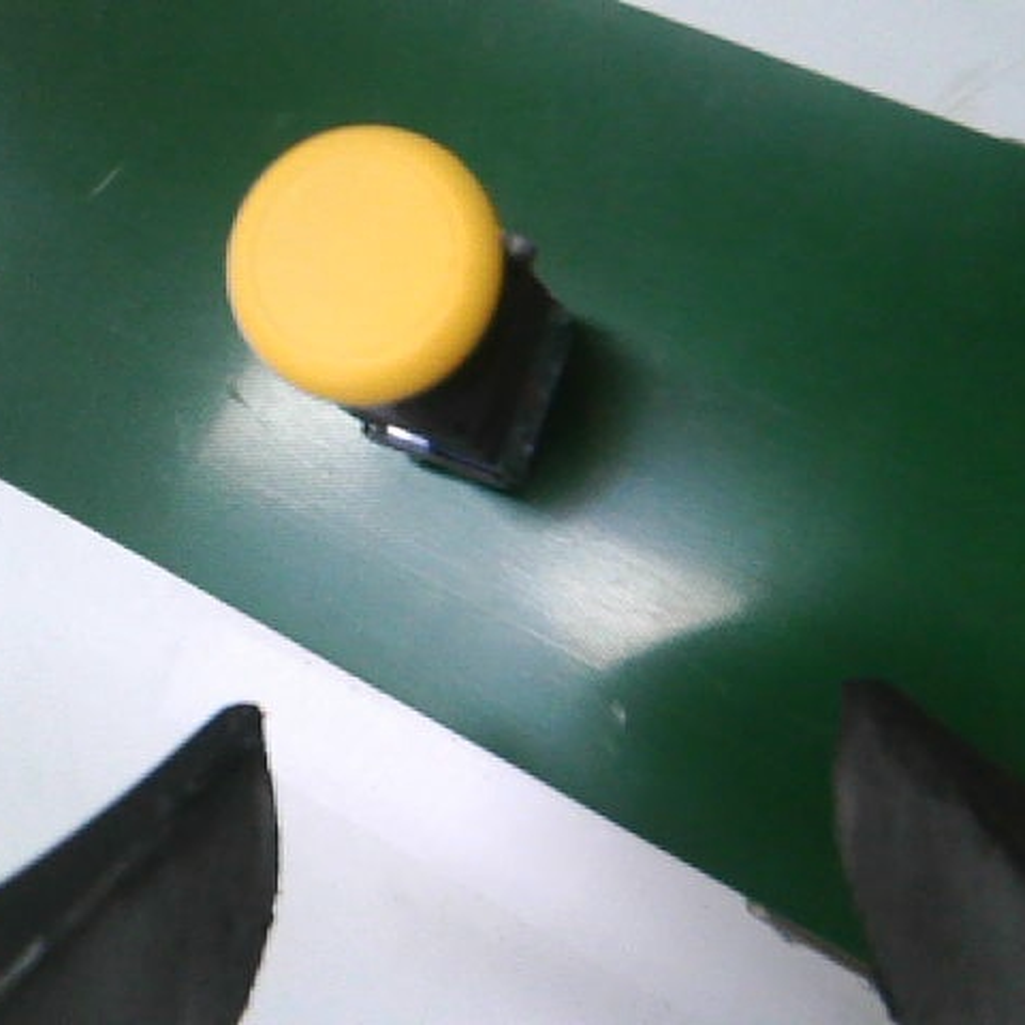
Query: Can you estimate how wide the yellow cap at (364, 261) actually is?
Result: 3.4cm
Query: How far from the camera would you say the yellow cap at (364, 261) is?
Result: 12.6cm
